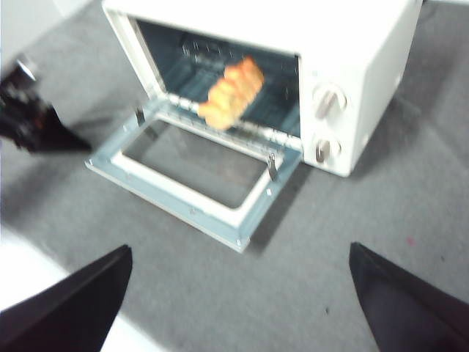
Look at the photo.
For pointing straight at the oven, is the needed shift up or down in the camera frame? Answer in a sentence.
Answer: In the wrist camera image, pointing straight at the oven requires the gripper to move up.
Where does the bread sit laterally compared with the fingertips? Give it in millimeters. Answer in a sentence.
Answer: Measured sideways from the fingers, the position of the bread is 12 millimetres left.
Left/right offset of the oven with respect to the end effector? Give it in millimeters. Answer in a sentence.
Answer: In the left-right direction, the oven is displaced from the claw by 105 millimetres right.
